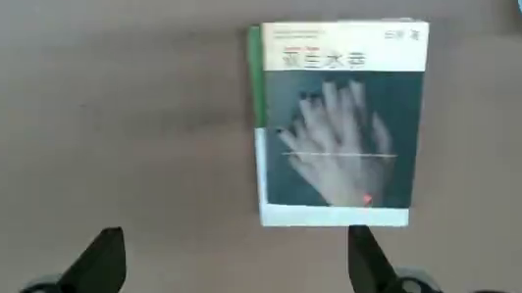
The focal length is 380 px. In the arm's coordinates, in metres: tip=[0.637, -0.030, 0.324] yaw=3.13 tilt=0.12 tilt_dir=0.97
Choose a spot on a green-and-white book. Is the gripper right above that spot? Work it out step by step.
Green-and-white book: pixel (258, 93)
Where the gripper would land: (269, 92)
Gap right in the image ≈ -0.013 m
Gap up in the image ≈ -0.004 m
Image right, in the arm's axes = (cos(yaw), sin(yaw)) = (cos(3.13), sin(3.13)) = (-1.000, 0.012)
Image up, in the arm's axes = (-sin(yaw), cos(yaw)) = (-0.012, -1.000)
Move = gap right × image right + gap up × image up = -0.013 × (-1.000, 0.012) + (-0.004) × (-0.012, -1.000) = (0.013, 0.004) m
Target = tip + move = (0.637, -0.030) + (0.013, 0.004) = (0.650, -0.026) m
Distance to move = √(0.013² + 0.004²) = 0.014 m
Lined up (within 0.02 m)? 0.014 < 0.02, so yes
